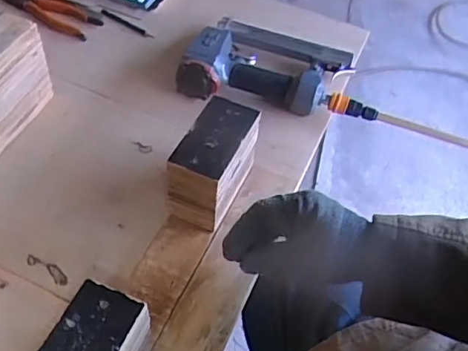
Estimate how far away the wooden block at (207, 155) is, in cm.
62.1
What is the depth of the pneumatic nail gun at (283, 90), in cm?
77.0
